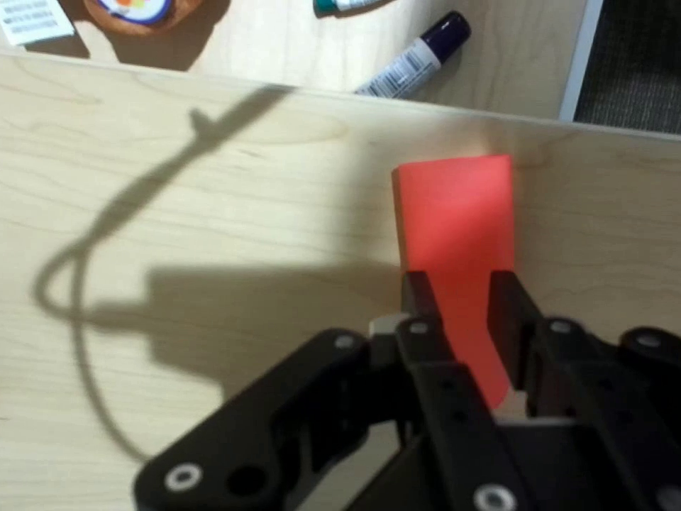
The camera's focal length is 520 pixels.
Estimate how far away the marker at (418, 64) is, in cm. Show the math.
True size ~ 1.9 cm
Edges: (405, 49), (430, 78)
Size in pixels = sqrt((430 - 405)**2 + (78 - 49)**2) = 38 px
Depth = focal length * true size / size in pixels = 520 * 1.9 / 38 = 26.0 cm
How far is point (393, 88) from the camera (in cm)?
26.0
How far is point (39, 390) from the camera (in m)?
0.243
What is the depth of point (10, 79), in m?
0.211
